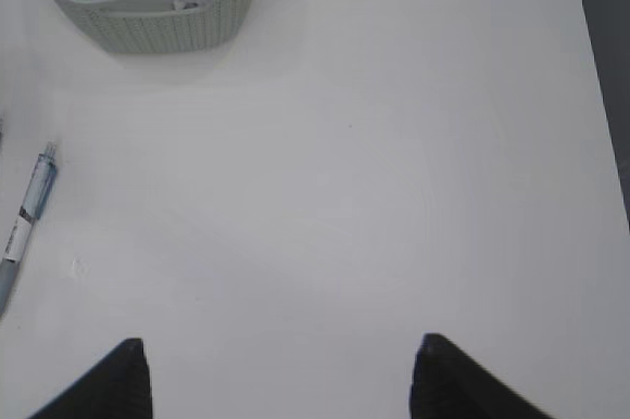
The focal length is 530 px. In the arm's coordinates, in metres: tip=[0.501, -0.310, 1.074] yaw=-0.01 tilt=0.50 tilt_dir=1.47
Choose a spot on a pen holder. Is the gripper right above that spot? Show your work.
Pen holder: at (124, 26)
Where the gripper would land: (254, 299)
Error right in the image: about -0.093 m
Error up in the image: about 0.195 m
Image right, in the arm's axes = (cos(yaw), sin(yaw)) = (cos(-0.01), sin(-0.01)) = (1.000, -0.010)
Image up, in the arm's axes = (-sin(yaw), cos(yaw)) = (0.010, 1.000)
Move = error right * image right + error up * image up = -0.093 * (1.000, -0.010) + 0.195 * (0.010, 1.000) = (-0.091, 0.196) m
Goal = tip + move = (0.501, -0.310) + (-0.091, 0.196) = (0.410, -0.114) m
Length of the move = sqrt((-0.091)^2 + 0.196^2) = 0.216 m
Lined up (within 0.02 m)? 0.216 >= 0.02, so no
